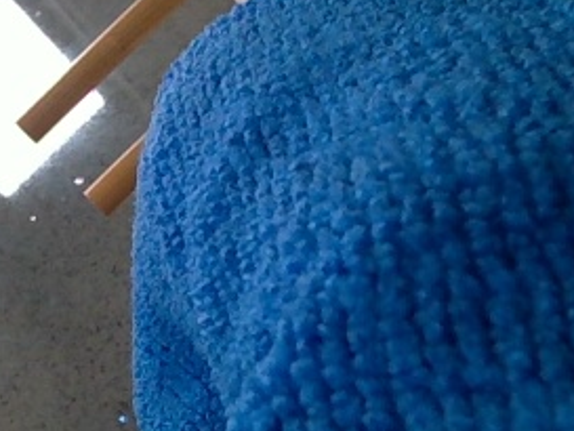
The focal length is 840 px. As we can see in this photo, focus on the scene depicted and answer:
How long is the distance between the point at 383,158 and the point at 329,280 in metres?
0.011

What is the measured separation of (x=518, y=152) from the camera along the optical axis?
66 millimetres

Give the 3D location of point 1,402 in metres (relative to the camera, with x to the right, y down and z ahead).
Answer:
(-0.165, 0.108, 0.474)

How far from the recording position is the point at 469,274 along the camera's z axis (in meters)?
0.063

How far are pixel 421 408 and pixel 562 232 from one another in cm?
1.7

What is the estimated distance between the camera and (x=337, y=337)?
0.064 meters

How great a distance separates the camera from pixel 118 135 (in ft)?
1.912

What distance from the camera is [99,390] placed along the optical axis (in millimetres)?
446

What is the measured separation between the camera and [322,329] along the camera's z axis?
0.064 metres

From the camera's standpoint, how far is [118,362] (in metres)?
0.451

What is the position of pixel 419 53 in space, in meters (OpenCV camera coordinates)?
(0.012, -0.015, 0.078)

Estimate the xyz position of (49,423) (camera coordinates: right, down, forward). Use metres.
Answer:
(-0.129, 0.113, 0.448)

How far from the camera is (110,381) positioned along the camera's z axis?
1.463 feet

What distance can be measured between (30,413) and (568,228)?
442mm

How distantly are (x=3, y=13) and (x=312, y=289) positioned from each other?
814 mm

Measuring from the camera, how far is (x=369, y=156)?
0.227 ft

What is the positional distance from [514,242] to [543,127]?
10mm
